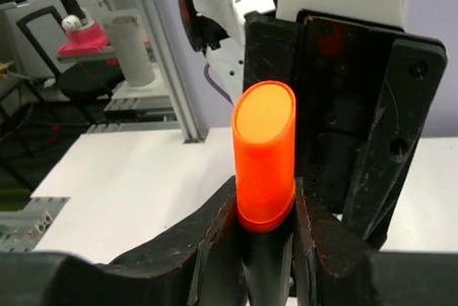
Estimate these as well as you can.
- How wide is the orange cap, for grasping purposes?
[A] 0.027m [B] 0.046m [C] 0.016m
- [C] 0.016m
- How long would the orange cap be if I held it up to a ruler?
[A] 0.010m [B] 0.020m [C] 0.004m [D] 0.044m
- [D] 0.044m
